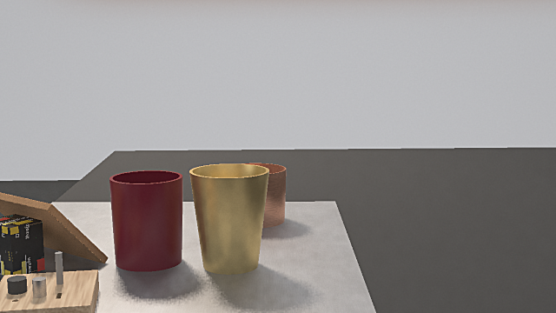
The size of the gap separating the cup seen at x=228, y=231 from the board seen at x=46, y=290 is 11 centimetres.
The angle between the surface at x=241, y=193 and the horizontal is 83 deg.
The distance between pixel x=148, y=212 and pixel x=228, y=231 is 9 centimetres.
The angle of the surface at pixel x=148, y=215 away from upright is 2 deg.
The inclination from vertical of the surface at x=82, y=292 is 90 deg.
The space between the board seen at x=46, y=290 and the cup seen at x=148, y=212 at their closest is 6 centimetres.
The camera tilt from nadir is 81 deg.
